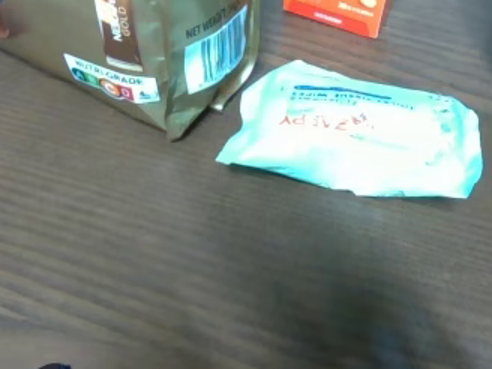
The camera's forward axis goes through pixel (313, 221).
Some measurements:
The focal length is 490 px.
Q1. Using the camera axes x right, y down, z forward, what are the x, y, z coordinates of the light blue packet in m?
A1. (0.026, -0.040, 0.234)

